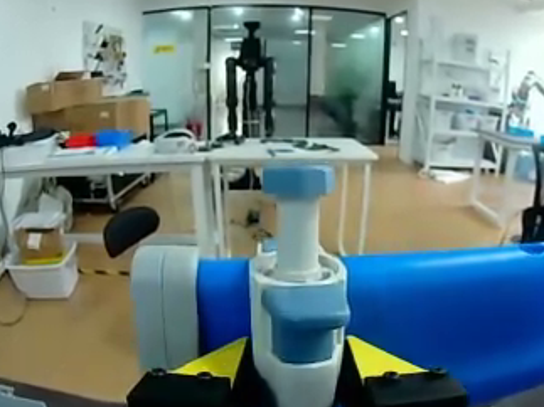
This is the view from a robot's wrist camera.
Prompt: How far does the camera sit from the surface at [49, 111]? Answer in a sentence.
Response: From the viewpoint of this photo, the surface at [49, 111] is 2.53 meters away.

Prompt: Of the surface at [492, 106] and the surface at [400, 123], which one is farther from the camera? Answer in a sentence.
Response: Given the surface at [400, 123] and the surface at [492, 106], the farther one from the lens is the surface at [400, 123].

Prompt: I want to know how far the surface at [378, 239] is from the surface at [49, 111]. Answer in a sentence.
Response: The distance of the surface at [378, 239] from the surface at [49, 111] is about 2.84 meters.

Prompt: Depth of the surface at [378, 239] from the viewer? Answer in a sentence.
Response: The estimated depth of the surface at [378, 239] from the camera is 2.46 meters.

